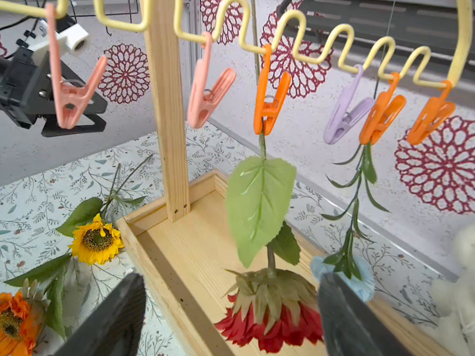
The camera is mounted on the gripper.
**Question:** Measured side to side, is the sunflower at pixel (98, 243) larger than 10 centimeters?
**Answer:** no

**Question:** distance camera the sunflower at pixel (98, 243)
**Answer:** around 47.3 centimeters

